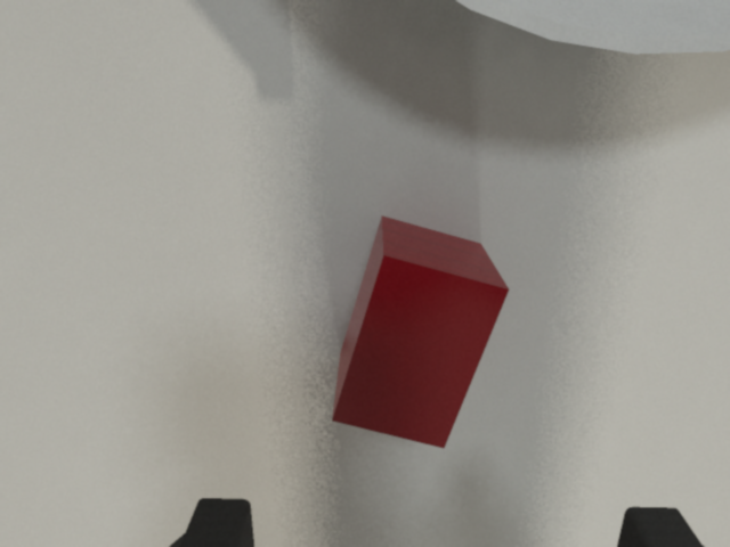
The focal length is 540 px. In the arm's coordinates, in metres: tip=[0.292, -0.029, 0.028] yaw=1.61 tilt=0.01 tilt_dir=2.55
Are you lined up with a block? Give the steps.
Block: pixel (416, 333)
Where the gripper would land: (414, 368)
Offset right in the picture ≈ 0.000 m
Offset up in the picture ≈ 0.010 m
Picture right, in the arm's axes = (cos(yaw), sin(yaw)) = (cos(1.61), sin(1.61)) = (-0.039, 0.999)
Picture up, in the arm's axes = (-sin(yaw), cos(yaw)) = (-0.999, -0.039)
Move = offset right × picture right + offset up × picture up = 0.000 × (-0.039, 0.999) + 0.010 × (-0.999, -0.039) = (-0.010, 0.000) m
Goal = tip + move = (0.292, -0.029) + (-0.010, 0.000) = (0.282, -0.029) m
Length of the move = √((-0.010)² + 0.000²) = 0.010 m
Lined up (within 0.02 m)? 0.010 < 0.02, so yes
